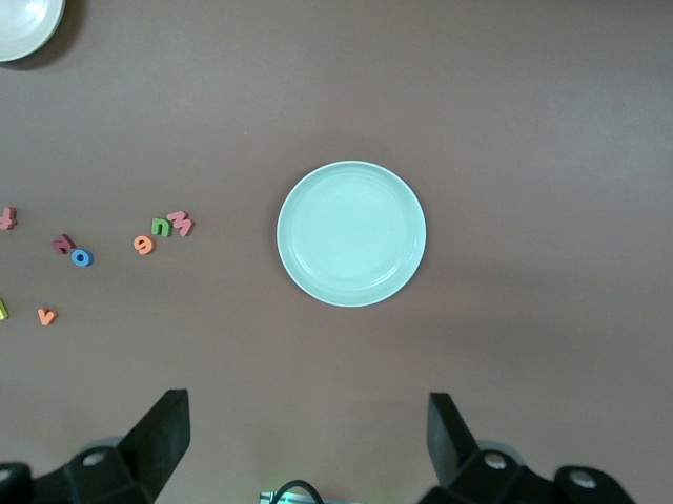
<question>Looking at this frame, should the TCP go left to align with the plate at pixel <351, 221>?</question>
<answer>No</answer>
<question>Tell me whether the jaws would still fall short of the plate at pixel <351, 221> once pushed 8 inches along their axis.</question>
<answer>Yes</answer>
